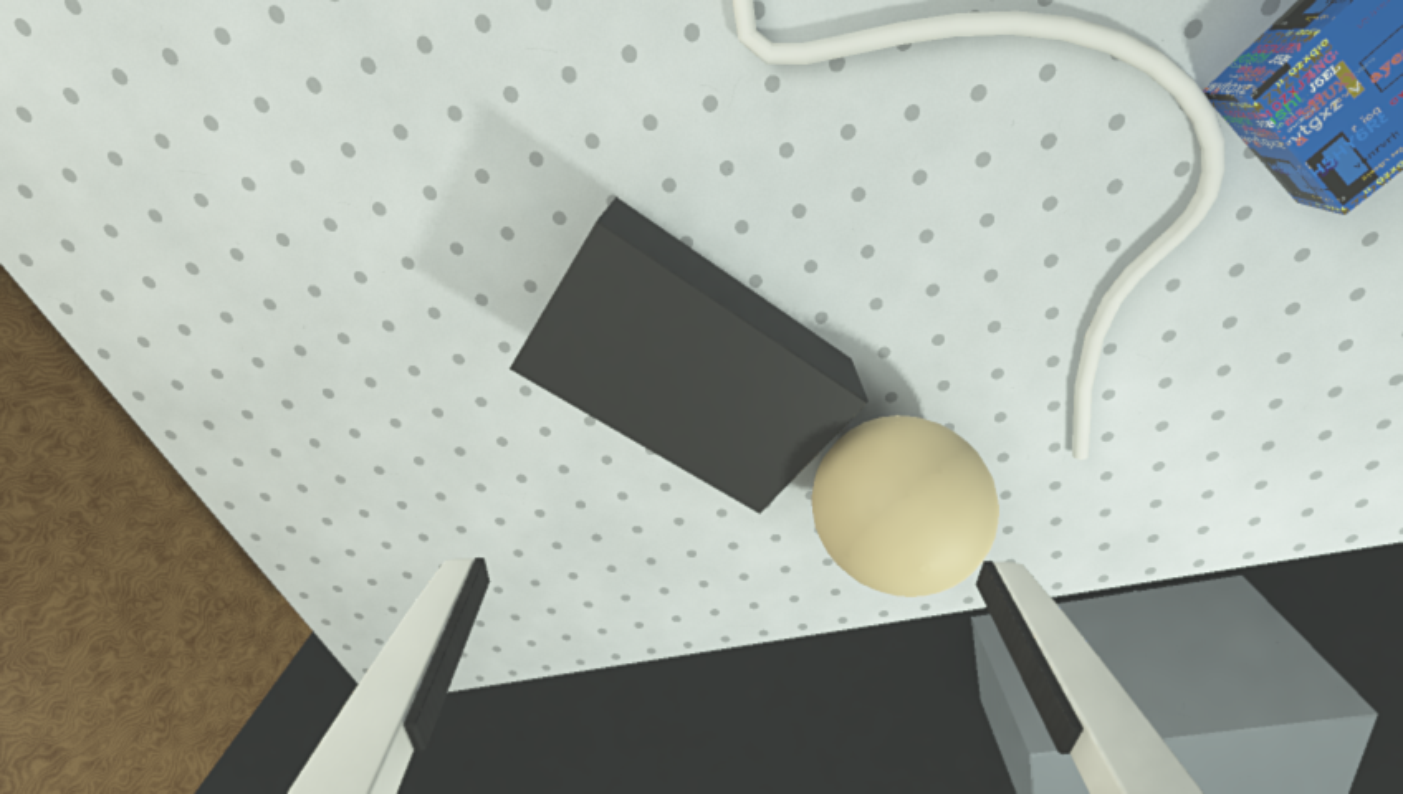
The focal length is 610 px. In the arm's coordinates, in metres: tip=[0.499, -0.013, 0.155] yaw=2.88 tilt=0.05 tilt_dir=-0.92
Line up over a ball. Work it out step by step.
Ball: at (905, 507)
Going straight down, the gripper lands at: (732, 327)
Offset right in the image ≈ 0.065 m
Offset up in the image ≈ -0.058 m
Image right, in the arm's axes = (cos(yaw), sin(yaw)) = (cos(2.88), sin(2.88)) = (-0.966, 0.259)
Image up, in the arm's axes = (-sin(yaw), cos(yaw)) = (-0.259, -0.966)
Move = offset right · image right + offset up · image up = 0.065 · (-0.966, 0.259) + (-0.058) · (-0.259, -0.966) = (-0.048, 0.073) m
Goal = tip + move = (0.499, -0.013) + (-0.048, 0.073) = (0.451, 0.060) m
Length of the move = √((-0.048)² + 0.073²) = 0.087 m
Lined up before the move (within 0.02 m)? 0.087 ≥ 0.02, so no
